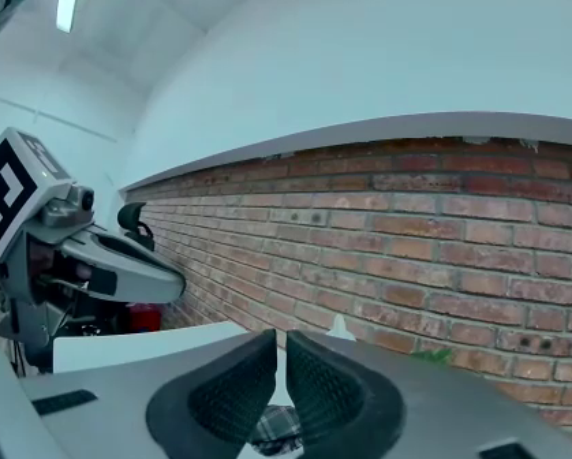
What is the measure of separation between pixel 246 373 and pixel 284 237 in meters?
0.661

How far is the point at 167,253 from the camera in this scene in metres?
1.337

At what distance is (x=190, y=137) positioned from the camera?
1082 millimetres

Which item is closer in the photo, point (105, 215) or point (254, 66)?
point (254, 66)

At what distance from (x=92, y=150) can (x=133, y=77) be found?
1.360m

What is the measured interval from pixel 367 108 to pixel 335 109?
0.096m

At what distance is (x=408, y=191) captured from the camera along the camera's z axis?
51.3cm

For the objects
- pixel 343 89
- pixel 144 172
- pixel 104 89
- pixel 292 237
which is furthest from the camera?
pixel 104 89

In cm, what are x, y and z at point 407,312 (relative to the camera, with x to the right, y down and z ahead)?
(30.7, 20.9, 46.3)

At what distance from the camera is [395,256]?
0.509 meters

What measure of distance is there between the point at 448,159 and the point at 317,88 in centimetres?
43.7

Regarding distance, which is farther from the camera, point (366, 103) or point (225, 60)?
point (225, 60)

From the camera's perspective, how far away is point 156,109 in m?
1.910

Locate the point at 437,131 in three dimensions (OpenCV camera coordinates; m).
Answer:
(0.385, -0.243, 0.426)

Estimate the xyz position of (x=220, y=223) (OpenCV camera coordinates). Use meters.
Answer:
(-0.325, -0.030, 0.991)

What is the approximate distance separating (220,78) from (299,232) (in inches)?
40.74

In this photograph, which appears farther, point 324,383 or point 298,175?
point 298,175

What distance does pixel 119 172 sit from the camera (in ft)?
8.611

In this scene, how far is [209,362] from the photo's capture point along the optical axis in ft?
0.234

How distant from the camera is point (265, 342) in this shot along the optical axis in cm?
9.6

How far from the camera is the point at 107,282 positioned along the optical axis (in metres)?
0.120

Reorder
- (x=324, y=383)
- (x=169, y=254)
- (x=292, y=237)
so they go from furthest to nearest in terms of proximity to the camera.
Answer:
(x=169, y=254) → (x=292, y=237) → (x=324, y=383)

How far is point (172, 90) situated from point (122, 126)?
1.793 m
